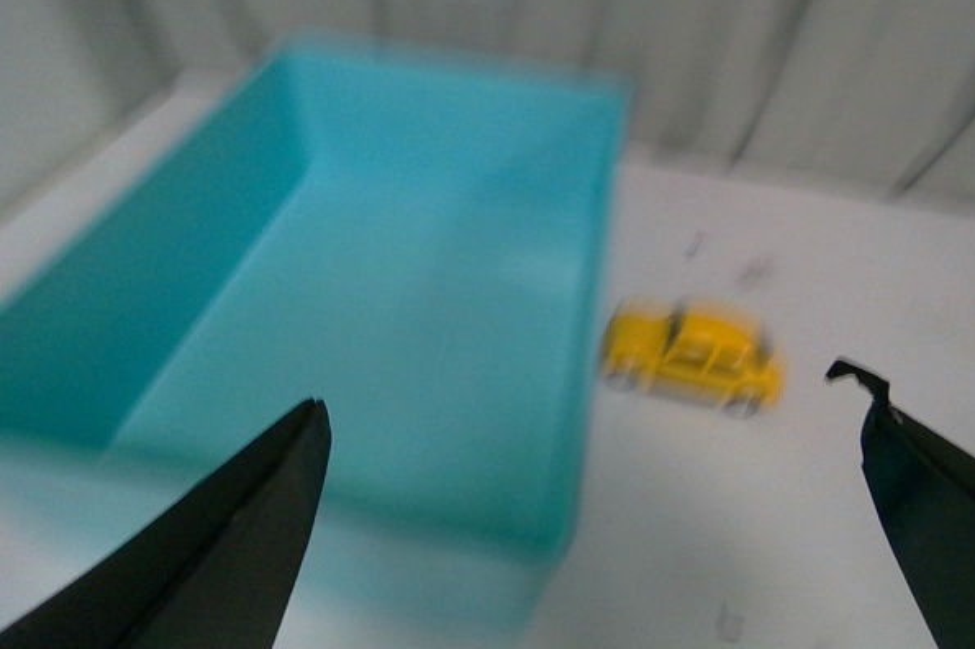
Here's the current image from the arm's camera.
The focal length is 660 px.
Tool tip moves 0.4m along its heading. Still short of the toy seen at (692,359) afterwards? no
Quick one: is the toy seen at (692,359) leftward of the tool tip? no
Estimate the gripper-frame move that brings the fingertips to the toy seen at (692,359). 0.085m to the right, then 0.157m down, then 0.210m forward
